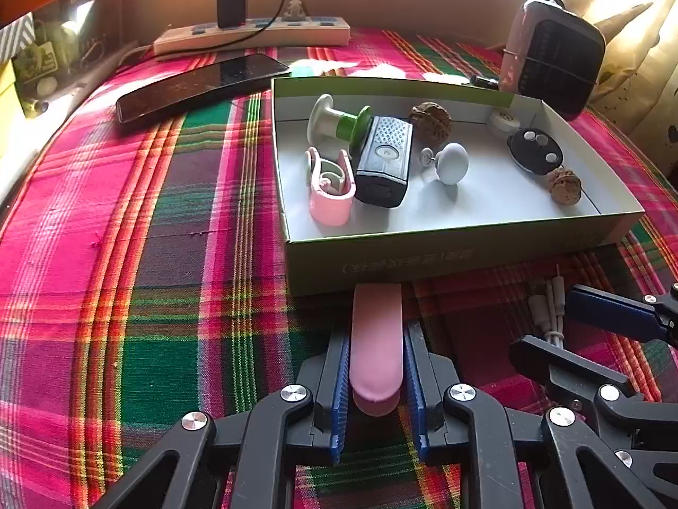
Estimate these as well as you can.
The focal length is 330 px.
Does a band rising from the image's bottom edge touch the power strip before it touches the black remote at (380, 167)?

No

Ranked by vertical place in the image, with rank 1 nearest the top edge, which of the black remote or the power strip has the higher-numbered rank?

The black remote

Stretching a string straight from the camera to each, which of the phone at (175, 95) or the power strip needs less string?

The phone

Suppose the phone is to be moved into the power strip's column of the photo. Is the needed shift toward the right?

Yes

If the power strip is handed over to where the phone sits, which way does it travel in the image, right or left?

Left

